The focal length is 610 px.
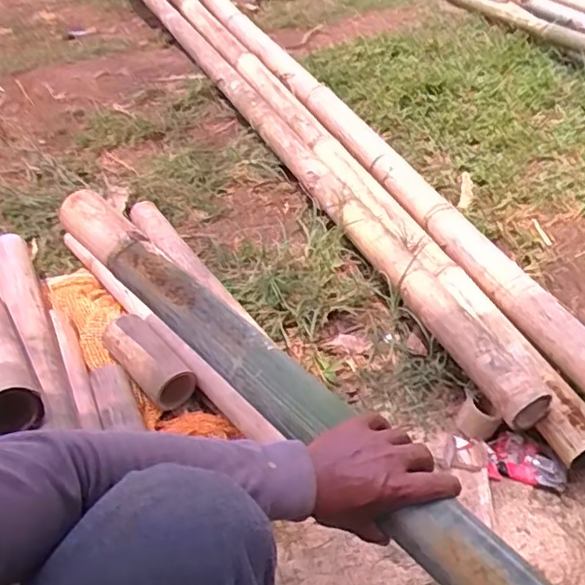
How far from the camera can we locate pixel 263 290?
1.10 metres

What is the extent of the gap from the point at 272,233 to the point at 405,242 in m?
0.31

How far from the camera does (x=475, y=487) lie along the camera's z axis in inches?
34.19

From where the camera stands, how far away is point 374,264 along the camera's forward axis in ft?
3.65

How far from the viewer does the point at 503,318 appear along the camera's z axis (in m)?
1.01

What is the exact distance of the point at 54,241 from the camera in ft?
4.27

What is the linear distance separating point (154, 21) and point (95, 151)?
4.102ft

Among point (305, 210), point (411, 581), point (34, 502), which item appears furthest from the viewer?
point (305, 210)

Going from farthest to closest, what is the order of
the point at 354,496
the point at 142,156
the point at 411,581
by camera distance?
the point at 142,156 → the point at 411,581 → the point at 354,496

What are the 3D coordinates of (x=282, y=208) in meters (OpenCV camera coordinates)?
(-0.022, -0.188, 1.368)

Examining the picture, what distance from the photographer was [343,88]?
5.630 ft

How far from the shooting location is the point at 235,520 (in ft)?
1.25

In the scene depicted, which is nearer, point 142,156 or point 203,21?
point 142,156

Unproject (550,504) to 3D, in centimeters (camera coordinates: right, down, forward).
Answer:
(36.3, 29.8, 86.5)

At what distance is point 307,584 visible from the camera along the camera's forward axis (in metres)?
0.75

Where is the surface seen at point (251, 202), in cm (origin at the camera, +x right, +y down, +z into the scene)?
(-9.2, -20.3, 138.9)

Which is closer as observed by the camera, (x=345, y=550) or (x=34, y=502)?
(x=34, y=502)

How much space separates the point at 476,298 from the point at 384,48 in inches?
43.48

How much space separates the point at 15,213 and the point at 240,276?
2.026ft

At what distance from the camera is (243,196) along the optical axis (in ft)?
4.60

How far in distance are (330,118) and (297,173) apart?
0.765 feet

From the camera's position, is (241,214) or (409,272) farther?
(241,214)

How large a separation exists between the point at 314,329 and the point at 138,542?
732mm
